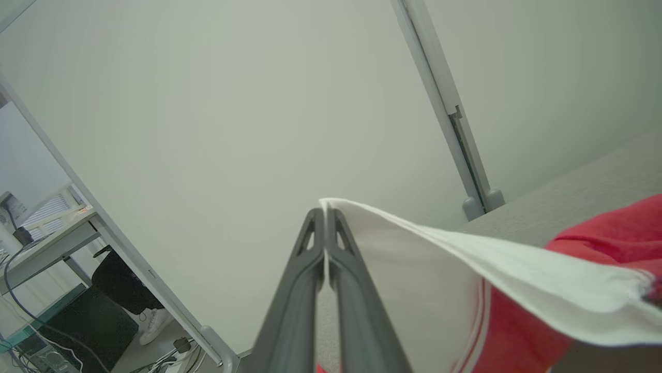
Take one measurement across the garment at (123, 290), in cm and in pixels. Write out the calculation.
Physical size ≈ 37.6 cm
Edge pixels: (100, 264), (142, 311)
Apparent size = √((142 − 100)² + (311 − 264)²) = 63 px
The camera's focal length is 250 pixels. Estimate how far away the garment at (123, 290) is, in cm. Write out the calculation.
Distance from the camera = focal length × physical size ÷ apparent size = 250 × 37.6 ÷ 63 = 149.2 cm
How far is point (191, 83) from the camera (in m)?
0.611
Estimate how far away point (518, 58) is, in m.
0.596
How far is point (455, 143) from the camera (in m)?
0.677
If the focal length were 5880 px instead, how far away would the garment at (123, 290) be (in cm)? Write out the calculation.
Distance from the camera = focal length × physical size ÷ apparent size = 5880 × 37.6 ÷ 63 = 3509.3 cm
